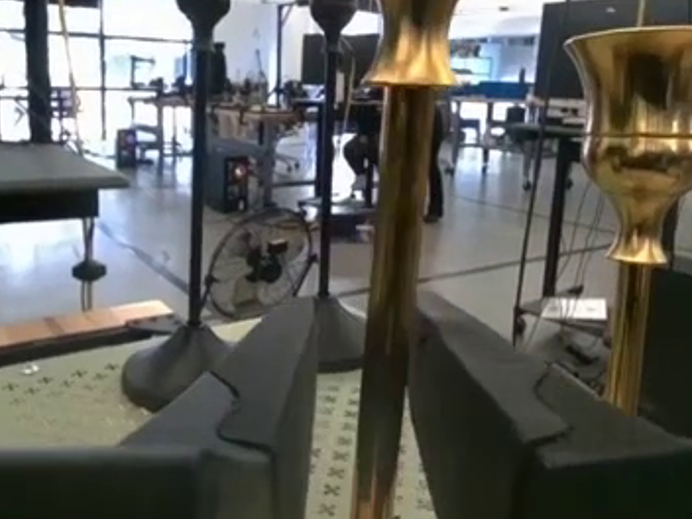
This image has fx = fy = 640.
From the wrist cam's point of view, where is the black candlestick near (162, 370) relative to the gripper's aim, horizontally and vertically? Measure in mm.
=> left: 78 mm, then down: 124 mm
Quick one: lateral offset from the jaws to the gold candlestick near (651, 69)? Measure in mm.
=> right: 53 mm
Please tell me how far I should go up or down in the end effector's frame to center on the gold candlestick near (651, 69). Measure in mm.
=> up: 39 mm
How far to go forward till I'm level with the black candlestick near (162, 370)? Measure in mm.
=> 162 mm
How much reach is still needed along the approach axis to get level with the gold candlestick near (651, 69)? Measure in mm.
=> 21 mm
